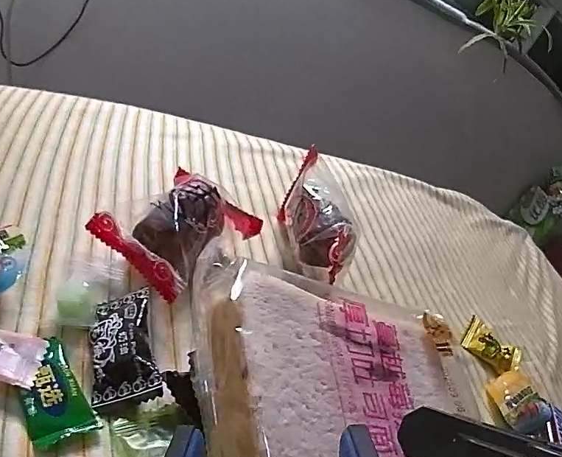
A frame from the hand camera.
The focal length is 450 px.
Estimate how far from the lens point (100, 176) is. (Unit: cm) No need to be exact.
24
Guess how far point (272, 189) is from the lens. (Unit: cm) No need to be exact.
30
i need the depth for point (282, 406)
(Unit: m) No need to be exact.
0.12
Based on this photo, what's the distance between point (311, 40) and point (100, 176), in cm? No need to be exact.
49
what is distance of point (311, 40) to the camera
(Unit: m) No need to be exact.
0.64
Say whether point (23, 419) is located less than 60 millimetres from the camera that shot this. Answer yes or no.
No
